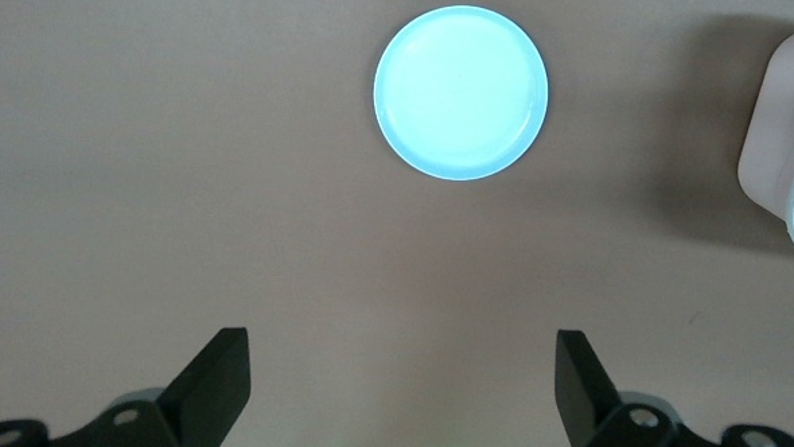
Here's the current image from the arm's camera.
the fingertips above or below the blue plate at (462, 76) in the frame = below
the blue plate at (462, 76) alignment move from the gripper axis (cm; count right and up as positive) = 4, 12
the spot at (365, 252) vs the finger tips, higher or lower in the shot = higher
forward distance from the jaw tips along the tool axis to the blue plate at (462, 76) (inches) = 16
